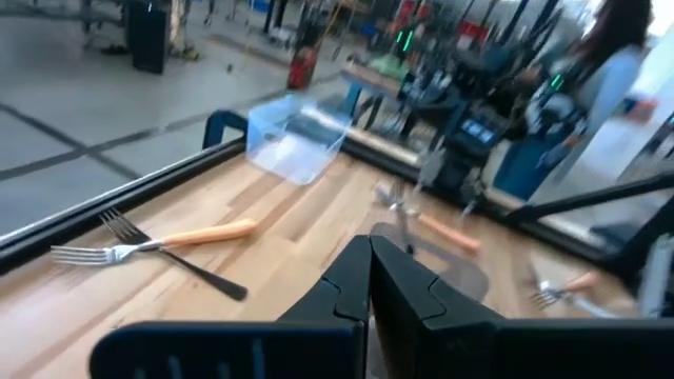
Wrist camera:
Prompt: Between the spot at [353, 303] and the black fork seen at [174, 257], which is at greater depth? Write 'none' for anything that's not in the picture.
Response: The black fork seen at [174, 257].

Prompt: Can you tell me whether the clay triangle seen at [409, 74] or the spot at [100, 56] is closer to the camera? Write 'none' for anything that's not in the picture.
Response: none

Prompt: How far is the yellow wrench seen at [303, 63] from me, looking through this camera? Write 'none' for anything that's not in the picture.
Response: none

Prompt: Give the pixel coordinates of an orange fork. Write 'none' for anything that's not in the picture.
Response: [201, 233]

